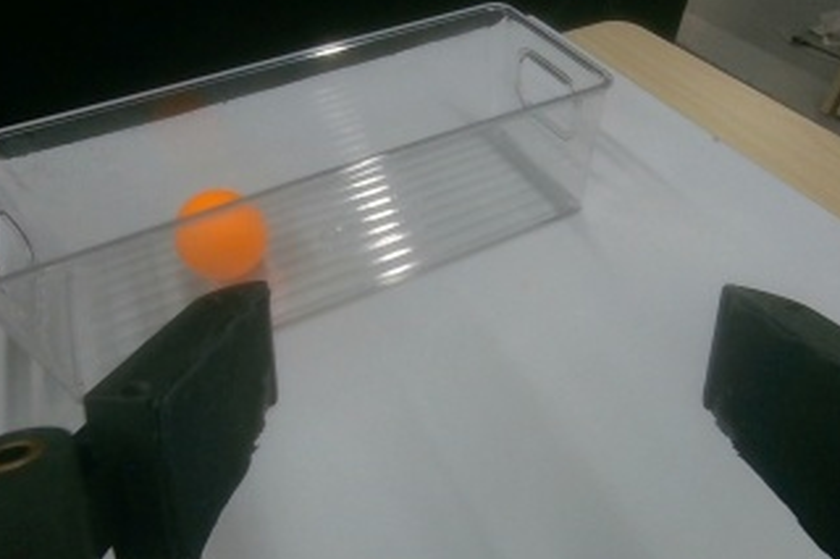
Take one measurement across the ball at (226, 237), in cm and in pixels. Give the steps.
Actual size: about 3.2 cm
Endpoints: (177, 237), (266, 237)
Size in pixels = 266 - 177 = 89 px
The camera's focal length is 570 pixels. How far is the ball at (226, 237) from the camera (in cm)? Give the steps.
Distance = focal length * actual size / size in pixels = 570 * 3.2 / 89 = 20.5 cm
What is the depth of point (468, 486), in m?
0.205
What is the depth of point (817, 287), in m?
0.262
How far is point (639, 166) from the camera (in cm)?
32.4
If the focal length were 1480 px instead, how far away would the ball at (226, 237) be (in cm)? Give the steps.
Distance = focal length * actual size / size in pixels = 1480 * 3.2 / 89 = 53.2 cm
